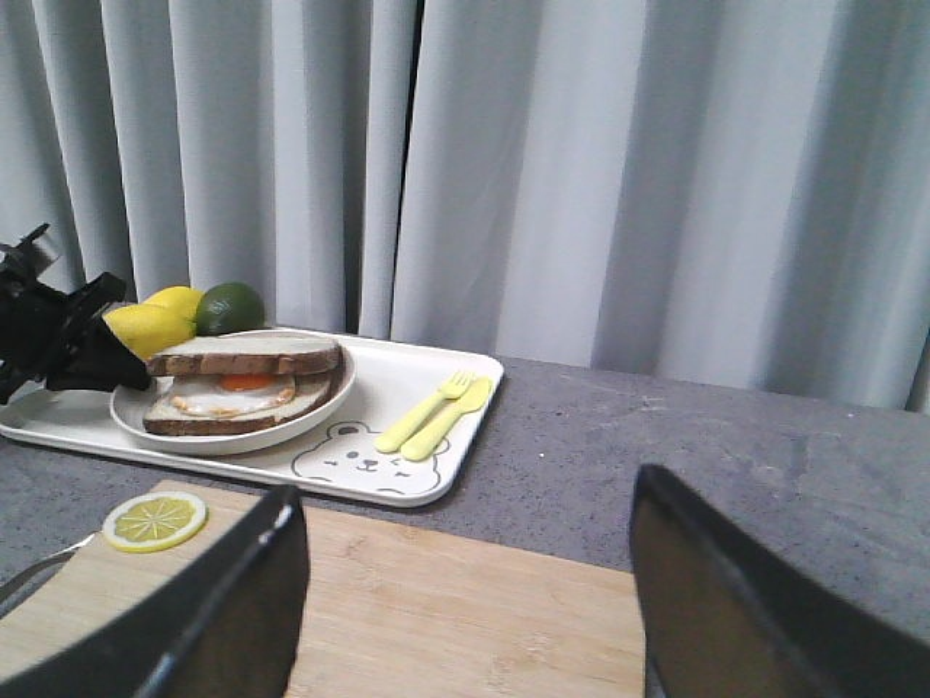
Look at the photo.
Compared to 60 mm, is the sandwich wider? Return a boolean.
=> true
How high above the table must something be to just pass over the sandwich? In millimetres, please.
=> 66 mm
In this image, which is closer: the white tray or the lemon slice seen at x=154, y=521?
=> the lemon slice
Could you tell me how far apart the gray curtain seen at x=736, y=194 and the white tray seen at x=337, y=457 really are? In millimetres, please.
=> 448 mm
